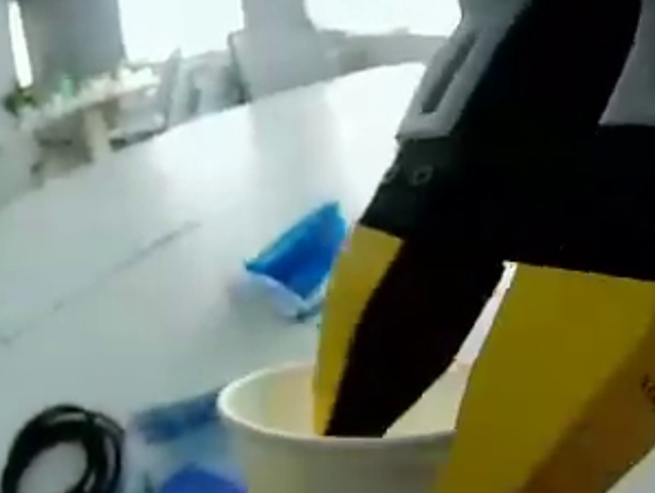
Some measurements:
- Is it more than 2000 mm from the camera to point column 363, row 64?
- Yes.
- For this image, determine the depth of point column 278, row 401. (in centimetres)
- Approximately 11.5 cm.
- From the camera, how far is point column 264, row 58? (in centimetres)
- Approximately 150.7 cm.
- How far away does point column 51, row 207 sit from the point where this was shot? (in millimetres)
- Approximately 787 mm.
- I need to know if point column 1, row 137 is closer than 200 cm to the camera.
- No.
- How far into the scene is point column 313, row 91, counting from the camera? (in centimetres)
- Approximately 148.5 cm.
